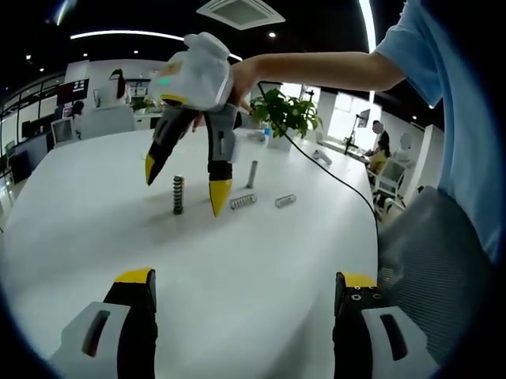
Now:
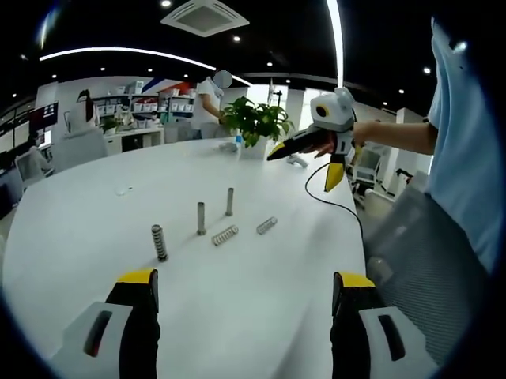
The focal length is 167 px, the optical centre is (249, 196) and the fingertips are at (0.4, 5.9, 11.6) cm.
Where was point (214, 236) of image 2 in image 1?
[232, 199]
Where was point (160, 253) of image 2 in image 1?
[177, 204]
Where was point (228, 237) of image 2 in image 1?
[246, 203]
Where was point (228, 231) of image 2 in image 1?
[246, 198]
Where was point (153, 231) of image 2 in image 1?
[175, 180]
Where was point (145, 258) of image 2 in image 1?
[159, 213]
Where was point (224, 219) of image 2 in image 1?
[244, 190]
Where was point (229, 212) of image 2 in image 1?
[250, 185]
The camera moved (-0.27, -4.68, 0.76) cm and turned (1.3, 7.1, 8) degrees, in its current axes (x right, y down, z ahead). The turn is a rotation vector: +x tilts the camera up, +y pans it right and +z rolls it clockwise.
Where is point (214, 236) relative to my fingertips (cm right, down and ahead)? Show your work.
In image 1: (232, 199)
Lens distortion: small
With the camera's turn undone = (232, 199) rotated by (-1.3, -7.1, -8) degrees = (212, 207)
Parallax in y = 207 − 236 = -29 px
Pixels from centre = 207 − 196 = 11 px
Depth = (focal length × move down − pixels from centre × move ahead) ÷ parallax = (167 × (-4.68) − 11 × 0.76) ÷ (-29) = (-781.56 − 8.36) ÷ (-29) = -789.92 ÷ (-29) = 27.2 cm
Right of the camera ≈ -5.8 cm
Down from the camera ≈ 6.7 cm
From the fingertips = (right, down, depth) − fingertips = (-5.8, 6.7, 27.2) − (0.4, 5.9, 11.6) = (-6.2, 0.8, 15.6) cm
If I closed now, would that point be between the fingertips? no
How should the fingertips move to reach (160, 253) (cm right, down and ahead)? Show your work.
In image 1: (177, 204)
Lens distortion: too large to triangulate
Depth by eye ≈ 20.1 cm
Right of the camera ≈ -12.4 cm
Down from the camera ≈ 7.9 cm
From the fingertips = (right, down, depth) − fingertips = (-12.4, 7.9, 20.1) − (0.4, 5.9, 11.6) = (-12.8, 2.0, 8.5) cm
If I closed now, would that point be between the fingertips? no
